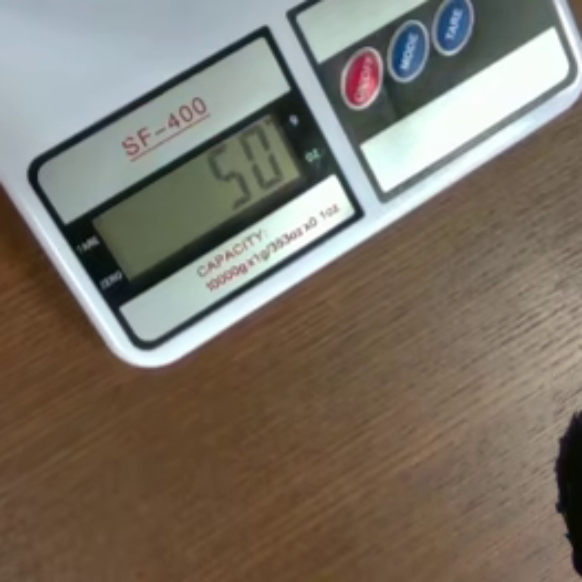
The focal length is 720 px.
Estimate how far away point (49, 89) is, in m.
0.167
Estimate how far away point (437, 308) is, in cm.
21.1
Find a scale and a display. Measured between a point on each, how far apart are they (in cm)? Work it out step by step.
Scale: pixel (237, 76), depth ≈ 17.6 cm
Display: pixel (242, 173), depth ≈ 18.0 cm
Offset across the image ≈ 2.4 cm
Depth offset = 18.0 − 17.6 = 0.4 cm
Total distance = √(offset across the image² + depth offset²) = √(2.4² + 0.4²) = 2.4 cm
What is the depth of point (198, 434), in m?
0.199
